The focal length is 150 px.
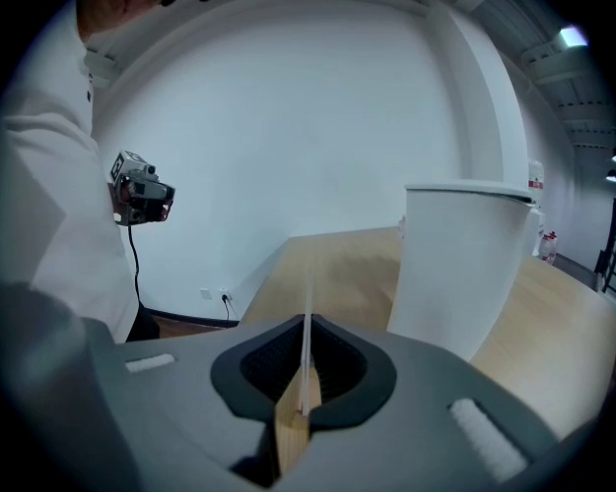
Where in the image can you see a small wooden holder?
[290, 432]

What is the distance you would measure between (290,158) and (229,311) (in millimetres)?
1225

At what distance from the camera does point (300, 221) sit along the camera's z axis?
795 mm

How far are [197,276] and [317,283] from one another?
109.3cm

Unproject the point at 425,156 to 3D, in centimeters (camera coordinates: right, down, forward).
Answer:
(63.6, -48.0, 60.8)

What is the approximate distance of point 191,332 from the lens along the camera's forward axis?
1254mm

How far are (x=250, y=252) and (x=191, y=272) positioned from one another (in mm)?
608

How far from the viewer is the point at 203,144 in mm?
664

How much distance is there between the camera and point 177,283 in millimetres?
1075

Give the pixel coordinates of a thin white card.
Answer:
(307,329)

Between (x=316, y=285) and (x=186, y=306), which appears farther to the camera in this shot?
(x=186, y=306)

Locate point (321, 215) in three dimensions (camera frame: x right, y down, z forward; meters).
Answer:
(0.073, -0.159, 0.774)

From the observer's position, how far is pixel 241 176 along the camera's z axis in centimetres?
72.8

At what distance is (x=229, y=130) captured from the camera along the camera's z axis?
635 millimetres

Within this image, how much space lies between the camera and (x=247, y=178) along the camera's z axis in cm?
73.0

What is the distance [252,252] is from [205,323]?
3.671ft

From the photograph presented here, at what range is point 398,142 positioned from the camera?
1.969 feet

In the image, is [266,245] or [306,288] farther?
[266,245]

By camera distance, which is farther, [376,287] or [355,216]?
[355,216]
